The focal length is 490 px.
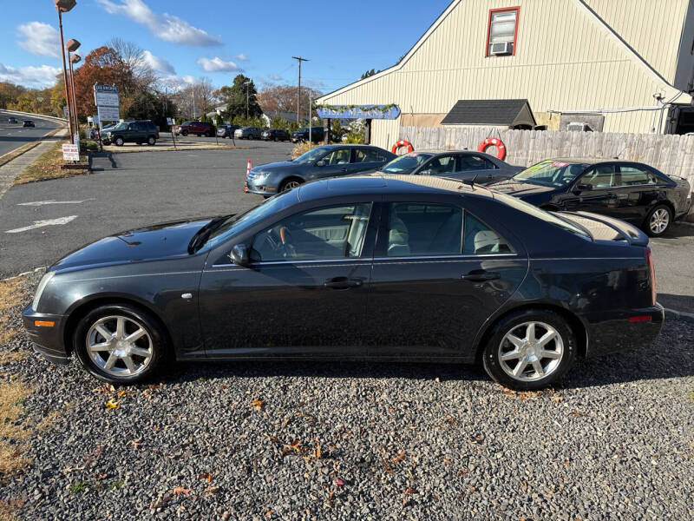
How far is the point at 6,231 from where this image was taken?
927 cm

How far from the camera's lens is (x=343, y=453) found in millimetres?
3113

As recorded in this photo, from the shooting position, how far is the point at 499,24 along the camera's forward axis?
21453mm

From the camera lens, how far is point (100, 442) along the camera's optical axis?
3186 millimetres

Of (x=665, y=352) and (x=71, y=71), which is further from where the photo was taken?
(x=71, y=71)

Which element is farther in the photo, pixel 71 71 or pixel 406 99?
pixel 71 71

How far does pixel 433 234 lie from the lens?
3.76m

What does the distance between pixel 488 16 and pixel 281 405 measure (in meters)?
22.5

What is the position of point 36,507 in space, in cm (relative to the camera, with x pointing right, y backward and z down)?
(-167, -265, 133)

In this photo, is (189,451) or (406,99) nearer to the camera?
(189,451)

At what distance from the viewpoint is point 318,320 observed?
3689mm

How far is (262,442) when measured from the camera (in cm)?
320

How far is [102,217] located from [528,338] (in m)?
9.87

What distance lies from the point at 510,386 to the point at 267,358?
1907mm

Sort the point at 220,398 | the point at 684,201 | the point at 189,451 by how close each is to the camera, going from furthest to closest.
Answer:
the point at 684,201
the point at 220,398
the point at 189,451

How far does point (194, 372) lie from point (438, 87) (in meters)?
22.0

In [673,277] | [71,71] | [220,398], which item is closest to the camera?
[220,398]

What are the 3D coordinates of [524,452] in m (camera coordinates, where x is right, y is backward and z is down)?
(1.14, -3.16, 1.23)

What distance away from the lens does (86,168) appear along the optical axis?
813 inches

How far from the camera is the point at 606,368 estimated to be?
4.26 meters

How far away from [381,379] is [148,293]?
1.94m

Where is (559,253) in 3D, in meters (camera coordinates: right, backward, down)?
(1.60, -3.71, -0.06)

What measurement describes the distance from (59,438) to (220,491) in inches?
49.4
